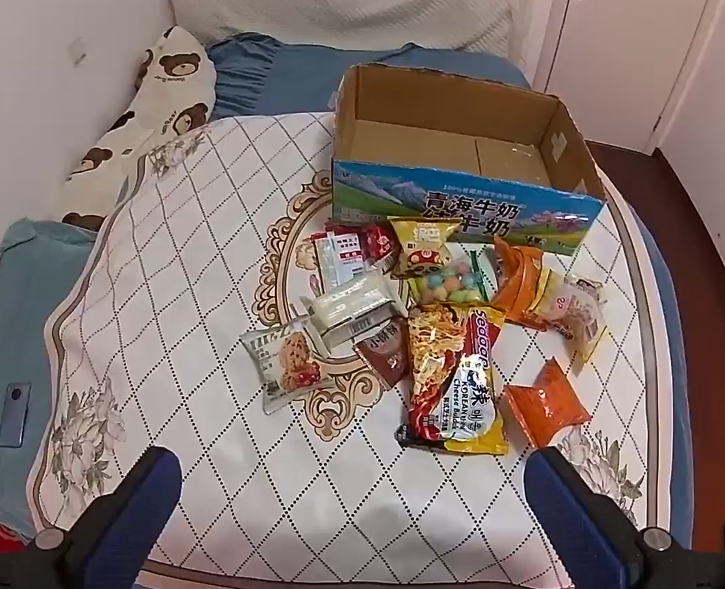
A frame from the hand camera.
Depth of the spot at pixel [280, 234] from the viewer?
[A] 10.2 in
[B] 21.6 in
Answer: B
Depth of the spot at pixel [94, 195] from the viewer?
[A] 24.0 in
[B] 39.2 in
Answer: B
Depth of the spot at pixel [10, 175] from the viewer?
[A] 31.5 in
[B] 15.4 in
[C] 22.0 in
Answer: A
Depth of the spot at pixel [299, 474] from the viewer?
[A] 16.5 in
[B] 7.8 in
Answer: A
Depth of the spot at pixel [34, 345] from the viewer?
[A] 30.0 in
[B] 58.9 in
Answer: A
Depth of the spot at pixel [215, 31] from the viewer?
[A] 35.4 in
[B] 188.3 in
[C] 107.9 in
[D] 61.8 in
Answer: D
